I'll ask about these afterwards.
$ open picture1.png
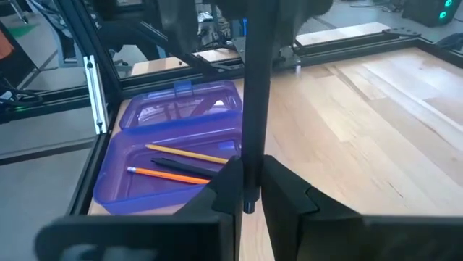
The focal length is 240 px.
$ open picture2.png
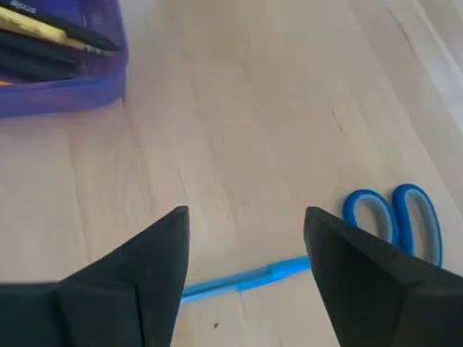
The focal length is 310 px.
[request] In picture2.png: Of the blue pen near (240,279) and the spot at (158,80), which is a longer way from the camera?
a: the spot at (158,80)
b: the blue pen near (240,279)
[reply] a
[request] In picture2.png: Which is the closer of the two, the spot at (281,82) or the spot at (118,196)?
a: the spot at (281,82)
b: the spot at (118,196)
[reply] b
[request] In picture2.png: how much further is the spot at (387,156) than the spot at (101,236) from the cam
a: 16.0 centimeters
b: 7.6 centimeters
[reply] b
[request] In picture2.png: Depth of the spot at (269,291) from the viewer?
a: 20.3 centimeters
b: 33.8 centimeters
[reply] a
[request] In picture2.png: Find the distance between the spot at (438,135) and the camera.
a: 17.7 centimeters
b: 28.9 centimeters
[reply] b
